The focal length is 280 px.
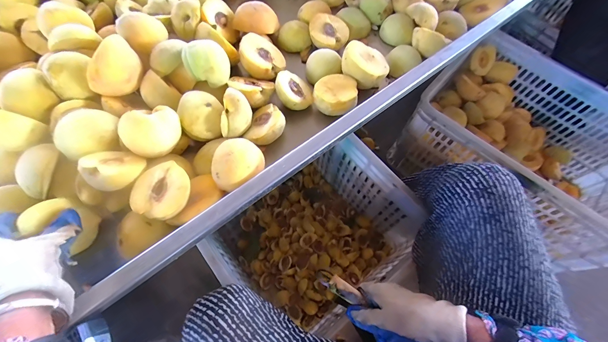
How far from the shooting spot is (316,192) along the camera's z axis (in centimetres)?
77.5

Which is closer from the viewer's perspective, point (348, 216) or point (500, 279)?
point (500, 279)

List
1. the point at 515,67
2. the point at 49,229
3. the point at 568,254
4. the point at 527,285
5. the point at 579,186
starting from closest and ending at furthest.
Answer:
the point at 49,229
the point at 527,285
the point at 568,254
the point at 515,67
the point at 579,186

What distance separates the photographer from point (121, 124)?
1.053 ft

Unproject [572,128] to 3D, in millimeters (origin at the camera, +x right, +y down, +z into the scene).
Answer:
(715, -112, 748)

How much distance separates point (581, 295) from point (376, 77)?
784 mm

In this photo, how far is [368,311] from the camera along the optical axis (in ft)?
1.185

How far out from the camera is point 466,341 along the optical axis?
300mm

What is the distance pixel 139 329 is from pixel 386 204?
0.578 metres

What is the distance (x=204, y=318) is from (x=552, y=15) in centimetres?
157.5

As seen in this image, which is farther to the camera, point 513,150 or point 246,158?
point 513,150

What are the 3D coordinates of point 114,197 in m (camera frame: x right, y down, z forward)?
(-0.231, 0.033, 0.344)

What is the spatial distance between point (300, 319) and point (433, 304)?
352 mm

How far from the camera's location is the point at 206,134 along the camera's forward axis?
36.7 cm

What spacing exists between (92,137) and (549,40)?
3.697 ft

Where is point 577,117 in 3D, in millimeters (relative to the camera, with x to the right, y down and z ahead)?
(706, -138, 725)

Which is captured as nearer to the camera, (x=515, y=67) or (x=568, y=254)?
(x=568, y=254)

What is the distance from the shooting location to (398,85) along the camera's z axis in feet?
1.324

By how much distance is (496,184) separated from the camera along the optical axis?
0.348m

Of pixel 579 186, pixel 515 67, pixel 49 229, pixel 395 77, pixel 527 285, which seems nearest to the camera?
pixel 49 229

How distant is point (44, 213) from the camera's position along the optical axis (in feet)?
1.007

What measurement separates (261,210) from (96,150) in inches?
17.42

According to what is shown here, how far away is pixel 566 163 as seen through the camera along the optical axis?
32.49 inches
